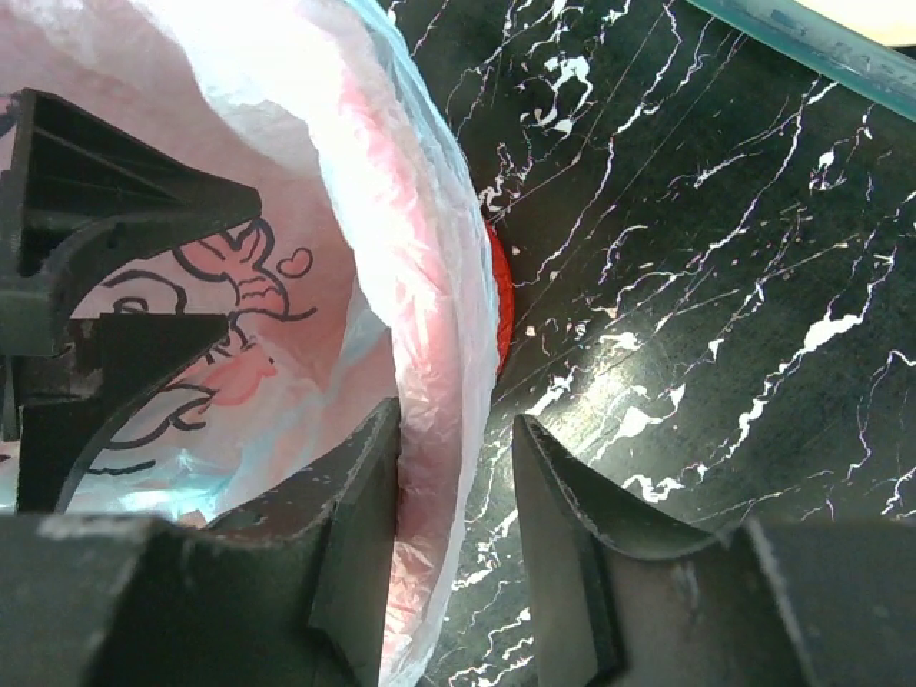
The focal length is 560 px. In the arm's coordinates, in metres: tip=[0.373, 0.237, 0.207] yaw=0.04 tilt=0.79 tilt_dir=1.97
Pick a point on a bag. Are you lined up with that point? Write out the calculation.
Bag: at (338, 279)
Where the gripper would land if lowered vertically: (456, 422)
Gap right in the image ≈ -0.144 m
Gap up in the image ≈ 0.035 m
Image right, in the arm's axes = (cos(yaw), sin(yaw)) = (cos(0.04), sin(0.04)) = (0.999, 0.040)
Image up, in the arm's axes = (-sin(yaw), cos(yaw)) = (-0.040, 0.999)
Move = gap right · image right + gap up · image up = -0.144 · (0.999, 0.040) + 0.035 · (-0.040, 0.999) = (-0.145, 0.029) m
Target = tip + move = (0.373, 0.237) + (-0.145, 0.029) = (0.228, 0.266) m
Length of the move = √((-0.145)² + 0.029²) = 0.148 m
Lined up (within 0.02 m)? 0.148 ≥ 0.02, so no
